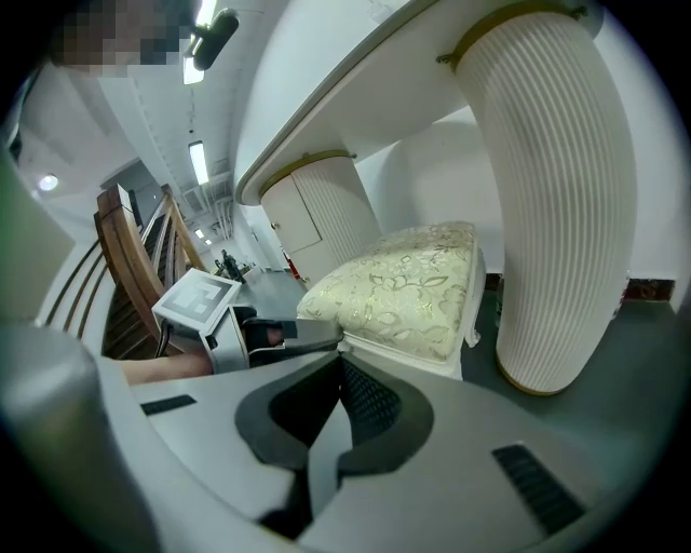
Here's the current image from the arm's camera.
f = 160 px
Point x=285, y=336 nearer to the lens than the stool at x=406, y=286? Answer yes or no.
Yes.
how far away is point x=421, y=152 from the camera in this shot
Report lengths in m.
The depth is 0.662 m.
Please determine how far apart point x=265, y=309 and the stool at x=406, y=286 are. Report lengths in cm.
Roughly 196.5 cm in a straight line.
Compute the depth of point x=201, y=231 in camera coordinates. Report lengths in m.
The camera is 3.900 m from point x=201, y=231.
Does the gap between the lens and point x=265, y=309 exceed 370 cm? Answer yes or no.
No.
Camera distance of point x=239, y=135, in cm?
The depth is 202.8 cm.
